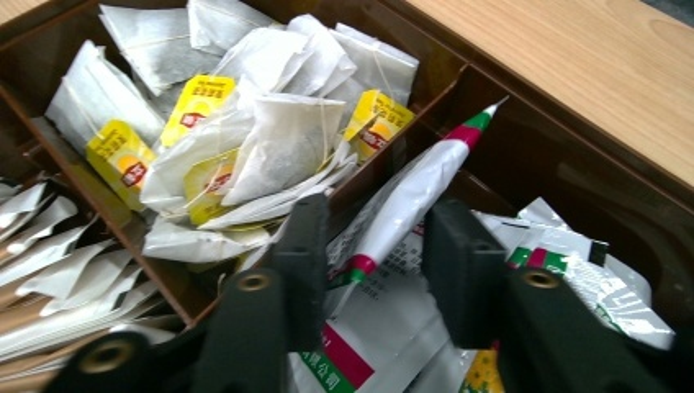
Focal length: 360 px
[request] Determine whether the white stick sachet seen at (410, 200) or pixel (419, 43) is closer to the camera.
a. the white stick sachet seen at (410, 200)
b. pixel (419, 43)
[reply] a. the white stick sachet seen at (410, 200)
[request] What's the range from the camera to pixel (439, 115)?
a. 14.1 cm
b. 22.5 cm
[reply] a. 14.1 cm
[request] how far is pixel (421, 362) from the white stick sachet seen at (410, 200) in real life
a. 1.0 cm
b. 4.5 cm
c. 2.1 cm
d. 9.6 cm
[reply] b. 4.5 cm
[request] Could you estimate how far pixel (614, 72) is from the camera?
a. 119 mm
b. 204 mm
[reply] b. 204 mm
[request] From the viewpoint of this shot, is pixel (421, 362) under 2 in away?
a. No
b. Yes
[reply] a. No
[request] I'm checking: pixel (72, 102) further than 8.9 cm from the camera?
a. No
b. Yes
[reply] b. Yes
